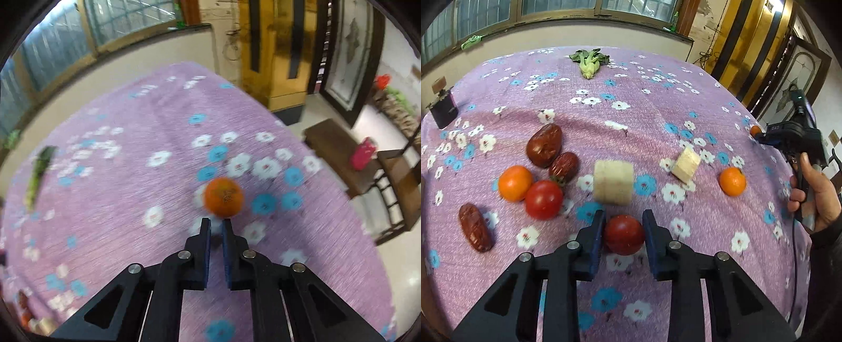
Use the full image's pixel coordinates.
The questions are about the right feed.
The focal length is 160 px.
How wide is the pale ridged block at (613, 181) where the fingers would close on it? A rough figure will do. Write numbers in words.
thirty millimetres

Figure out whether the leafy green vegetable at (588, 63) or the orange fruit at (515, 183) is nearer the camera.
the orange fruit

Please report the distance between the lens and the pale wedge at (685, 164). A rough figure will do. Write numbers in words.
one hundred forty-six millimetres

